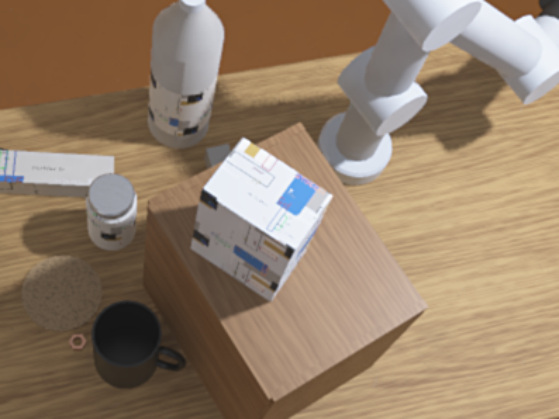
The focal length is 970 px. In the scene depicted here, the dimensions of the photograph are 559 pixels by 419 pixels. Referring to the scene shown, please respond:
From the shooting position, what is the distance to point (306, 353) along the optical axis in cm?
102.5

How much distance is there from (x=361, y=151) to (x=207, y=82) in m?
0.25

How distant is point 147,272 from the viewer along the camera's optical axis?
1243 mm

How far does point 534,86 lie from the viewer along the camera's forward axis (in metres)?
1.28

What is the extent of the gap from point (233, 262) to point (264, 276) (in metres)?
0.04

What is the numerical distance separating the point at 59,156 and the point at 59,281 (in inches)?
6.73

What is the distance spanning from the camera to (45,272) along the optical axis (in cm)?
129.6

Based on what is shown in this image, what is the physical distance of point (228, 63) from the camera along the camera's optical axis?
97.55 inches

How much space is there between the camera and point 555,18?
1342mm

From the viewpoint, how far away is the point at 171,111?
1306 millimetres

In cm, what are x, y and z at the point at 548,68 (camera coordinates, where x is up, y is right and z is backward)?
(18.5, 35.1, -127.6)

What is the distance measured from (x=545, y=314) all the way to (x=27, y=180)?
29.28 inches

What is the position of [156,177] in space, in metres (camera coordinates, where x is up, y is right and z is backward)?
(0.045, -0.173, -1.378)

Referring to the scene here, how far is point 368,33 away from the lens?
257.8cm

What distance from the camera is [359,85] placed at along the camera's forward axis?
124.3cm

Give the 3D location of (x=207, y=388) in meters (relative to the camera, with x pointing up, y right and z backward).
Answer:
(-0.233, -0.093, -1.259)
